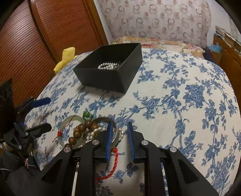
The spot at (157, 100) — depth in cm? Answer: 15.4 cm
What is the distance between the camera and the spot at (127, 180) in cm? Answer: 9.0 cm
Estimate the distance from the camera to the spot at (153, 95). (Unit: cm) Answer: 16.3 cm
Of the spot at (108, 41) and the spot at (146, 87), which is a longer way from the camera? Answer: The spot at (108, 41)
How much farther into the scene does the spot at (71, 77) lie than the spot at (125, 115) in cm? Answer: 14.1 cm
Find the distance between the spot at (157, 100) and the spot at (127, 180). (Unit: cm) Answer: 13.8 cm
